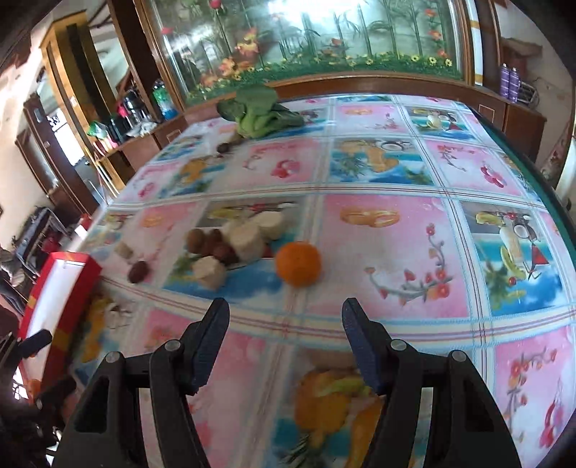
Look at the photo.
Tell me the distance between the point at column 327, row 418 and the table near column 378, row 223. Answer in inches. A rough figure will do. ~6 inches
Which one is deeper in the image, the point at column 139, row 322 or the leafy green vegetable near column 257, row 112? the leafy green vegetable near column 257, row 112
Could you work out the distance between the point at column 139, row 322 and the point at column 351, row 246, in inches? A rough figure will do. ~8 inches
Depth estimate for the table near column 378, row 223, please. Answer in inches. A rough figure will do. ~7 inches
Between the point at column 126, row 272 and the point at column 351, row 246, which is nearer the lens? the point at column 351, row 246
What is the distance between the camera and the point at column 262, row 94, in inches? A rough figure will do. ~12 inches
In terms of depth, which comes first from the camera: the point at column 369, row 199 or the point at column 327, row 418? the point at column 327, row 418
